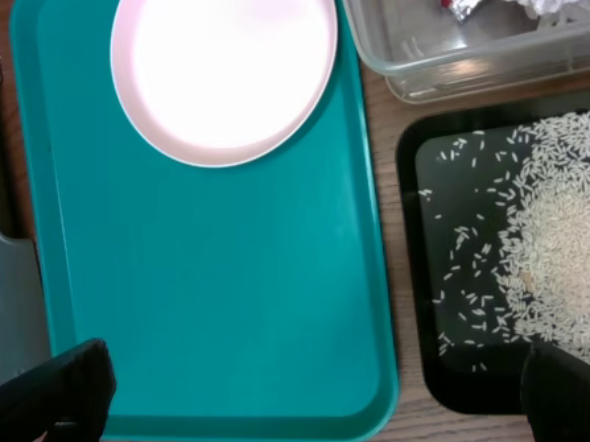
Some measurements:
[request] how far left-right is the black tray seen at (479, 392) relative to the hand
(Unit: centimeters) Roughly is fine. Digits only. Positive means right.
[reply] +11
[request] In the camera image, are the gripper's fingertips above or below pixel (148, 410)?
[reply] above
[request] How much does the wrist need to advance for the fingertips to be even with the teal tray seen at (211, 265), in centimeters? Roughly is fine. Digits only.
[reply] 23
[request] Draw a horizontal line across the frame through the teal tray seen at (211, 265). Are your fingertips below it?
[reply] yes
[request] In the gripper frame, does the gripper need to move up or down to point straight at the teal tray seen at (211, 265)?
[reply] down
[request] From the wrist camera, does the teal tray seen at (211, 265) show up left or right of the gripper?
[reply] left
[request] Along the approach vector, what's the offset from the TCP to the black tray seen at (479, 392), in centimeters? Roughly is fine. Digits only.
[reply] 14
